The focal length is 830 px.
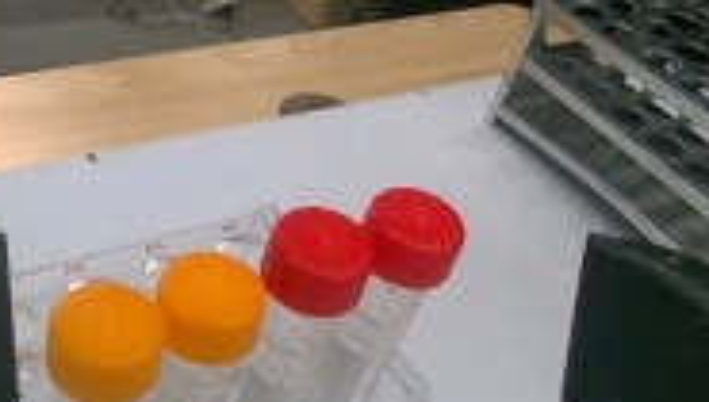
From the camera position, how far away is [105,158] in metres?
0.365

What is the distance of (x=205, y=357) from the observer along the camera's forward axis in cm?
15.0

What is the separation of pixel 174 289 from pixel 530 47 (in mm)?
338

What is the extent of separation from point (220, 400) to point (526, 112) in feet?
1.083

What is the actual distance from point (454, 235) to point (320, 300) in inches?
1.33

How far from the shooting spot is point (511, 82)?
46.1cm

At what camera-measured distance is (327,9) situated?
1985 millimetres

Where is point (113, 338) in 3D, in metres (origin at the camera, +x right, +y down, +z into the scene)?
(-0.041, 0.024, 0.137)

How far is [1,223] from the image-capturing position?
0.316m

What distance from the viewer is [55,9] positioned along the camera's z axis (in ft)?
5.958

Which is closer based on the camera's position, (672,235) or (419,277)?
(419,277)

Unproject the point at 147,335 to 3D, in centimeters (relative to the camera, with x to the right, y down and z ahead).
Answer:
(-3.6, 2.3, 14.0)

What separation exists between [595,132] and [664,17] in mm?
64

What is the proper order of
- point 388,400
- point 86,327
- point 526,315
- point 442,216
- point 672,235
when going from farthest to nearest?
point 672,235, point 526,315, point 388,400, point 442,216, point 86,327

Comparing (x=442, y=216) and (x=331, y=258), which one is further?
(x=442, y=216)

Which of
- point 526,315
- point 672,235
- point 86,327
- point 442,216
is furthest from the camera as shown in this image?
point 672,235

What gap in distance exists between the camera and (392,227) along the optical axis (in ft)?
0.569

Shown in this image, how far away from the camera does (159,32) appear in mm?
1852

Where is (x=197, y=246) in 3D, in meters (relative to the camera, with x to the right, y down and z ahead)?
(-0.045, 0.013, 0.235)

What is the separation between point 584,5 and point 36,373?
34.5 cm

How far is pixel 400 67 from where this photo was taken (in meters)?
0.546

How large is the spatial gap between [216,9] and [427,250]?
192.3 centimetres

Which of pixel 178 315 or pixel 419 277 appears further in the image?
pixel 419 277
